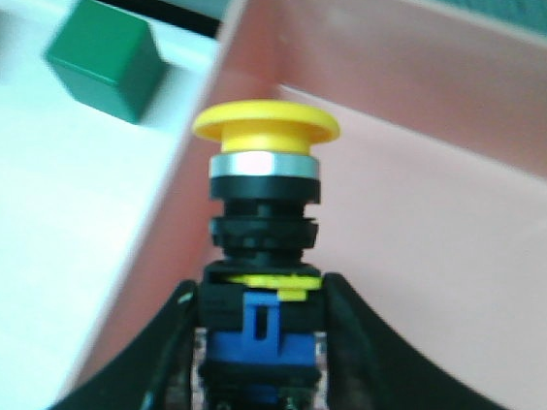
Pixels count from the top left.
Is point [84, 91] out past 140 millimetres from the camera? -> Yes.
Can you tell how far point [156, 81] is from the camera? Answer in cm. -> About 32.4 centimetres.
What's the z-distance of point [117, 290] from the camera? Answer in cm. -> About 19.6 centimetres.
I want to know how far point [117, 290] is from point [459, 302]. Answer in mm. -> About 205 millimetres.
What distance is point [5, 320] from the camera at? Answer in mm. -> About 279 millimetres.
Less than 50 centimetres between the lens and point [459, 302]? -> Yes.
